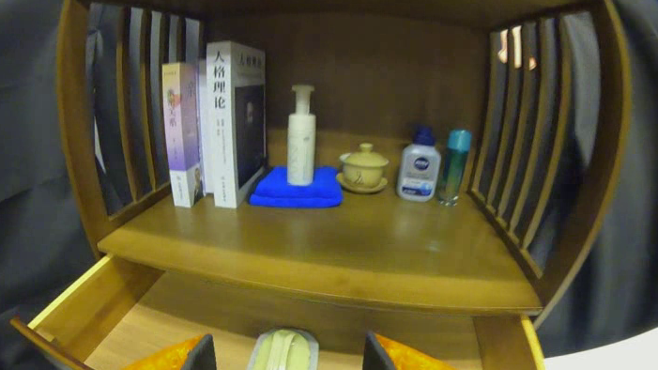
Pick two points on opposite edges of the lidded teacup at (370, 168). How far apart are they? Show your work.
Real size ≈ 7.4 cm
Opposite edges: (341, 166), (387, 170)
Apparent size = √((387 - 341)² + (170 - 166)²) = 46 px
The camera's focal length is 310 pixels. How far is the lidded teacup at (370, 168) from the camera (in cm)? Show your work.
Depth = focal length · real size / apparent size = 310 · 7.4 / 46 = 49.9 cm
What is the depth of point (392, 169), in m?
0.547
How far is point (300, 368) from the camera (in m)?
0.280
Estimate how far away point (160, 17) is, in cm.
35.0
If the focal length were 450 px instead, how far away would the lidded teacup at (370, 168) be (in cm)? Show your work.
Depth = focal length · real size / apparent size = 450 · 7.4 / 46 = 72.4 cm
